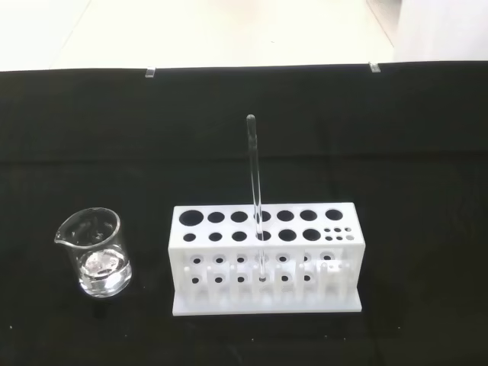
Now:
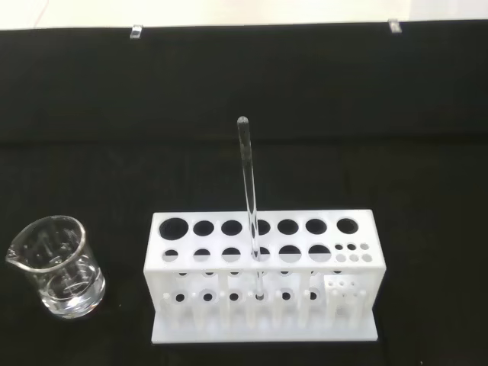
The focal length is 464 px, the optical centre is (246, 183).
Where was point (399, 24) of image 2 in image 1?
[378, 65]
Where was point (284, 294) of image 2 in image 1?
[283, 277]
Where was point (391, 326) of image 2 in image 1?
[373, 300]
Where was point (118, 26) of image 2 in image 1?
[135, 67]
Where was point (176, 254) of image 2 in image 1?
[194, 236]
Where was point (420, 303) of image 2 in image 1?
[397, 282]
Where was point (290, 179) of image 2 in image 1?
[286, 188]
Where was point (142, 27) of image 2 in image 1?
[156, 68]
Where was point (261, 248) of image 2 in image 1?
[264, 232]
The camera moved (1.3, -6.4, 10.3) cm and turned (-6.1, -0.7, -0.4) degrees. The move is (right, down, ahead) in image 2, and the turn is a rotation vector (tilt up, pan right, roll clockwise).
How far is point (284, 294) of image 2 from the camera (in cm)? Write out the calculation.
Same point in image 1: (283, 277)
Lens distortion: small
With the camera's turn undone = (283, 277) rotated by (6.1, 0.7, 0.4) degrees = (288, 227)
Parallax in y = 227 - 294 = -67 px
Pixels from centre = 227 - 183 = 44 px
Depth = (focal length * move down - pixels from centre * move ahead) / parallax = (464 * (-6.4) - 44 * 10.3) / (-67) = (-2969.6 - 453.2) / (-67) = -3422.8 / (-67) = 51.1 cm
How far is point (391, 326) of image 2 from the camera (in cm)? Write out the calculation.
Same point in image 1: (373, 300)
Lens distortion: small
With the camera's turn undone = (373, 300) rotated by (6.1, 0.7, 0.4) degrees = (376, 250)
Parallax in y = 250 - 326 = -76 px
Pixels from centre = 250 - 183 = 67 px
Depth = (focal length * move down - pixels from centre * move ahead) / parallax = (464 * (-6.4) - 67 * 10.3) / (-76) = (-2969.6 - 690.1) / (-76) = -3659.7 / (-76) = 48.2 cm
